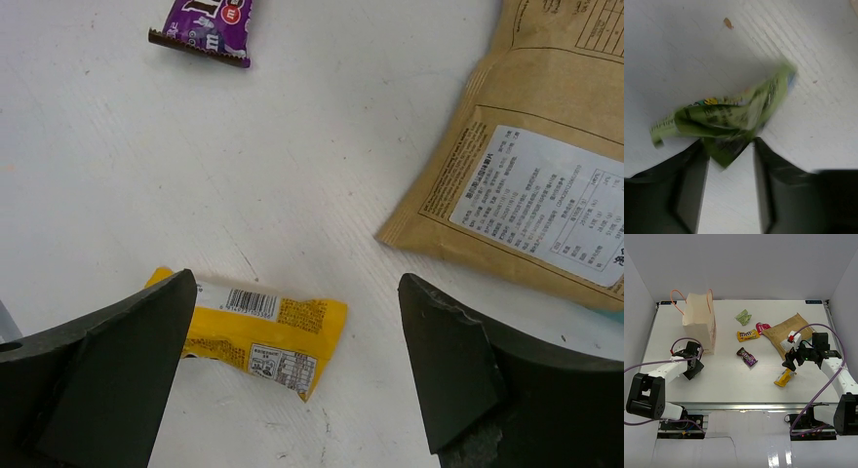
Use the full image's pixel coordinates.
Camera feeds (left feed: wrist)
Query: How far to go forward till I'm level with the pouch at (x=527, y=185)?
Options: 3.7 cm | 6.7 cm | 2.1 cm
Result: 6.7 cm
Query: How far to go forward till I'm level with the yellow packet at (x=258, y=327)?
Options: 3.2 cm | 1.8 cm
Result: 1.8 cm
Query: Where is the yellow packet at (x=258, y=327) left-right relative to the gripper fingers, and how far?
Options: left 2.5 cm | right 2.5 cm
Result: left 2.5 cm
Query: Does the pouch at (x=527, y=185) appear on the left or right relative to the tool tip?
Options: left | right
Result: right
